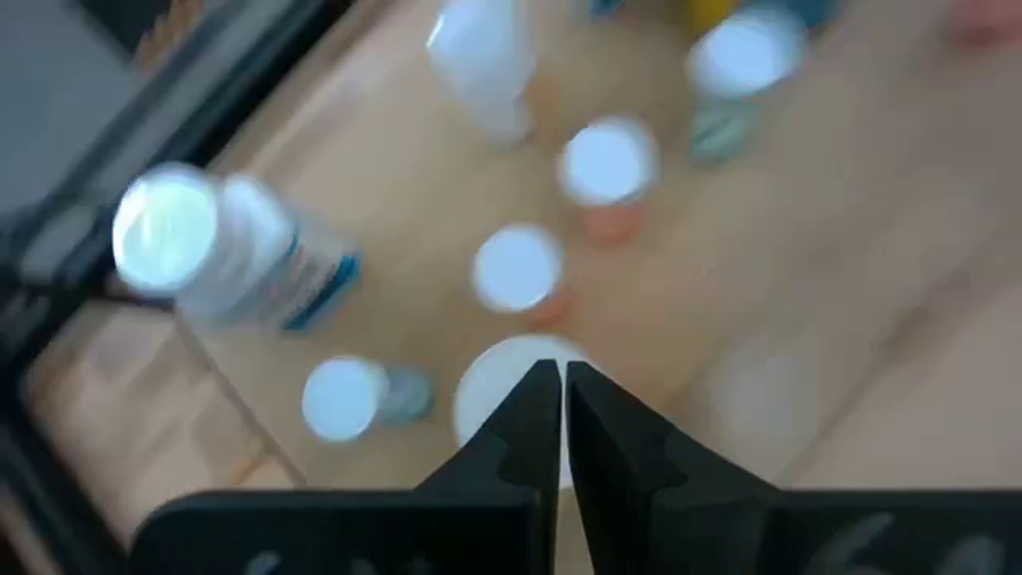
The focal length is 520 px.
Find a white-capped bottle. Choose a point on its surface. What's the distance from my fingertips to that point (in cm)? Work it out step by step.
Where the fingertips would meet: at (563, 383), depth ~ 11.0 cm
White-capped bottle: at (217, 248), depth ~ 16.1 cm
Forward = object depth - fingertip depth = 16.1 - 11.0 = 5.1 cm
Right of the fingertips ~ -10.3 cm
Down from the fingertips ~ -3.3 cm
Distance = sqrt(forward**2 + right**2 + down**2) = sqrt(5.1**2 + (-10.3)**2 + (-3.3)**2) = 12.0 cm
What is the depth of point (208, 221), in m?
0.161
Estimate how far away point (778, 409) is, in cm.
24.3
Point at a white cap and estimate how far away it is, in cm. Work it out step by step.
Location: (516, 269)
Edges: (473, 268), (561, 268)
Apparent size = 561 - 473 = 88 px
Actual size ~ 2.9 cm
Distance from the camera = focal length * actual size / apparent size = 520 * 2.9 / 88 = 17.1 cm
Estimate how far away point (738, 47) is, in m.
0.162
